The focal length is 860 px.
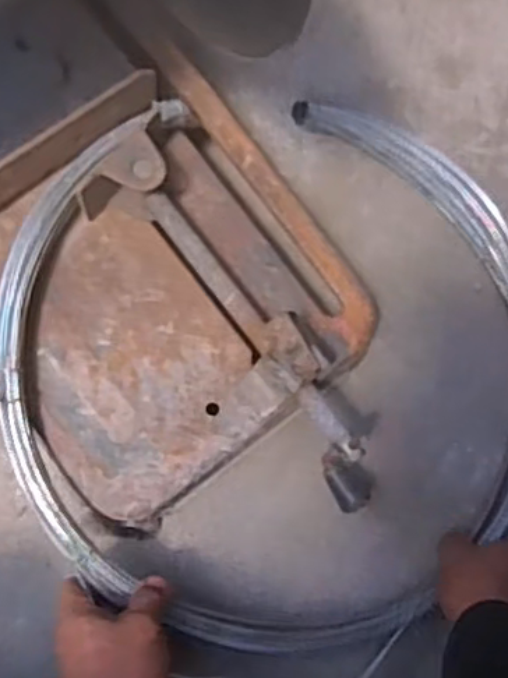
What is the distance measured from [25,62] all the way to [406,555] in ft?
1.540

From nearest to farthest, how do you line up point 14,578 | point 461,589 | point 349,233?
point 461,589 < point 14,578 < point 349,233

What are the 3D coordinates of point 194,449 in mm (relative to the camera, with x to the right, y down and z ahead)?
(-42, 80, 604)

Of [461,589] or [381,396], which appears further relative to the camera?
[381,396]

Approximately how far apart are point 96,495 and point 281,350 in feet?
0.560

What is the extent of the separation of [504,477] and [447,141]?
0.289 meters

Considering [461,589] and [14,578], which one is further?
[14,578]

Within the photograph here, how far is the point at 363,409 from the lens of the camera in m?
0.690

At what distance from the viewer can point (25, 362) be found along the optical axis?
60.1cm

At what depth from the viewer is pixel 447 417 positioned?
2.283ft

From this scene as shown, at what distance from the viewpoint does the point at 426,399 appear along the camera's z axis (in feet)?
2.285

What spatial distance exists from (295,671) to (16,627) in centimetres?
21.4

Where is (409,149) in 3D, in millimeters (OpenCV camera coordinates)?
(125, -149, 703)

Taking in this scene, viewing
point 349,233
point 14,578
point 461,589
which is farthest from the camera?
point 349,233

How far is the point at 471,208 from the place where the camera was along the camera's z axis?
2.298 feet

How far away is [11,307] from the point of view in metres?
0.583

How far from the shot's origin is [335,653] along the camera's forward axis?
0.639 m

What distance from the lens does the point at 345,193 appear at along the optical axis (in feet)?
2.400

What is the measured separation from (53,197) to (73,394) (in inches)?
5.29

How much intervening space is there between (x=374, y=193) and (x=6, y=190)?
0.299 meters

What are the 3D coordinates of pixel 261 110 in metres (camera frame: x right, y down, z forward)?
(0.007, -0.187, 0.736)

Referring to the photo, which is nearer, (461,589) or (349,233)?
(461,589)

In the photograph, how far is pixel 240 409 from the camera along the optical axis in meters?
0.612
